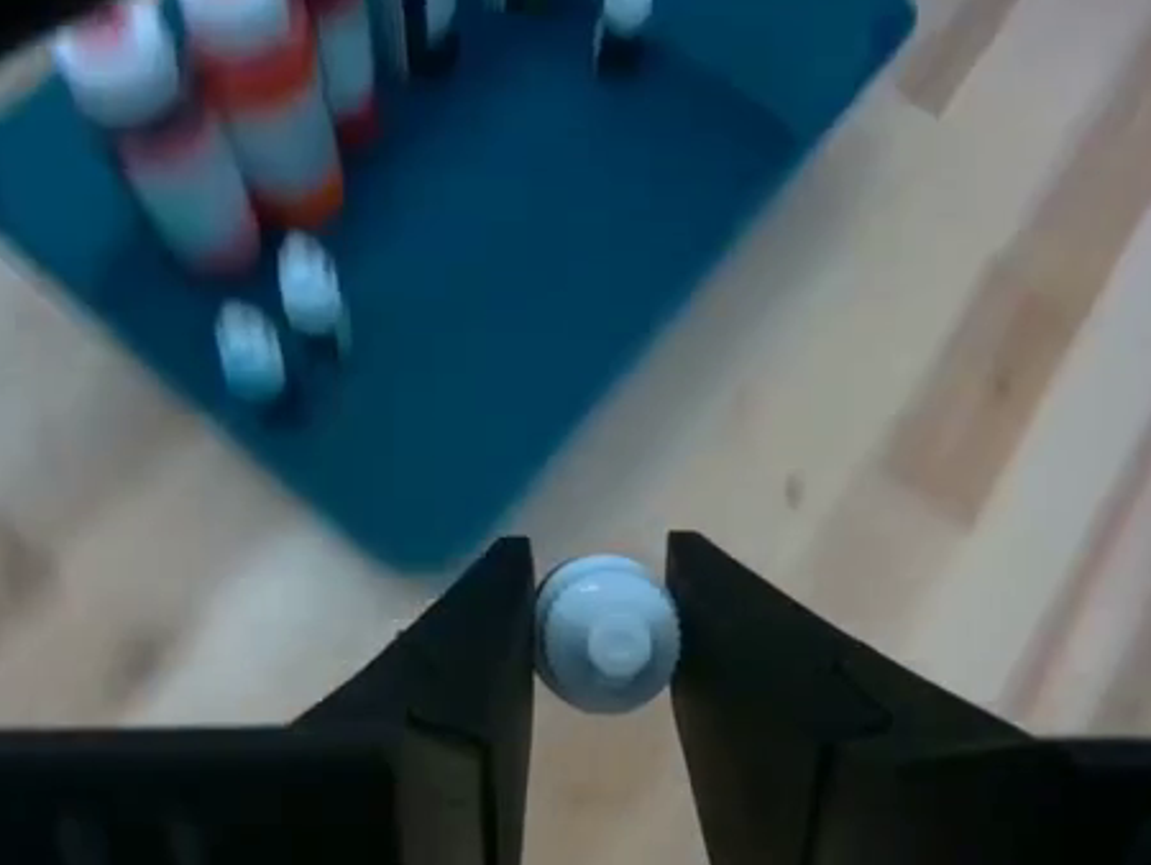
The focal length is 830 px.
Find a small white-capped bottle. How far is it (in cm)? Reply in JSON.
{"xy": [113, 49], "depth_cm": 20.1}
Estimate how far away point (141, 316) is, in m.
0.281
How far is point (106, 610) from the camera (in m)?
0.249
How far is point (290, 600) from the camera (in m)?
0.254
